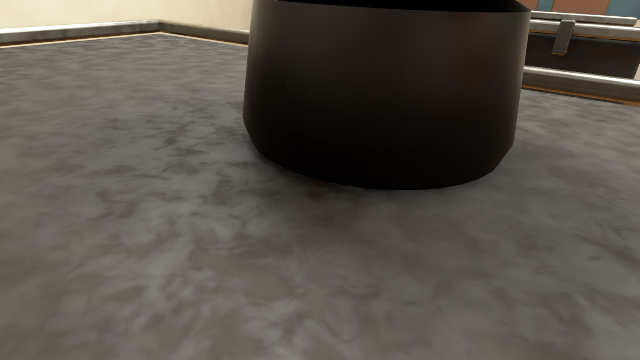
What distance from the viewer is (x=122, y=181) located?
0.447 meters

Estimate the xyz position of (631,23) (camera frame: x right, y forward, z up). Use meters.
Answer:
(1.652, 2.103, 0.830)

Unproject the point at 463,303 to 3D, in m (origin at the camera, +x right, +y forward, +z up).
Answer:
(0.108, 0.297, -0.093)

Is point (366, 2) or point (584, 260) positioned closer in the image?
point (584, 260)

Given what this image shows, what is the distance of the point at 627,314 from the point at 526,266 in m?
0.073

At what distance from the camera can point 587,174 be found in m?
0.518

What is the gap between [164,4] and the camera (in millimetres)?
3225

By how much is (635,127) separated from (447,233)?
0.572 m

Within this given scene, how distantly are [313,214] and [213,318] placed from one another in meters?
0.156

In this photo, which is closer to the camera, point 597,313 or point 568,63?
point 597,313

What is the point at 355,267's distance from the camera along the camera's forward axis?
1.080ft

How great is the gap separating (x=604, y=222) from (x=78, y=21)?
3.219 metres

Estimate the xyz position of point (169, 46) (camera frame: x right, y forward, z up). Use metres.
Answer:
(-0.487, 1.284, 0.432)

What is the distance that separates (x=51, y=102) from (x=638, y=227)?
0.869 m

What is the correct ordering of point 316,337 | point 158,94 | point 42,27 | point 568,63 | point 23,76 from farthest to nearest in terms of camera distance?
point 568,63 > point 42,27 > point 23,76 > point 158,94 > point 316,337

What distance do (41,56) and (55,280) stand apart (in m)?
1.010

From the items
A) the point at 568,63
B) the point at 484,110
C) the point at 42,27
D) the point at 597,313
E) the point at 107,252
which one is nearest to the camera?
the point at 597,313

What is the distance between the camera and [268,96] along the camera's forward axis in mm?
473

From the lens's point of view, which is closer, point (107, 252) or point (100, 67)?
point (107, 252)

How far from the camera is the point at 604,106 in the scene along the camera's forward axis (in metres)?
0.834

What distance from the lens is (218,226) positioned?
0.375 meters

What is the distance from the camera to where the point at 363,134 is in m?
0.423

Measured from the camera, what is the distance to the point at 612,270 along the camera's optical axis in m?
0.340
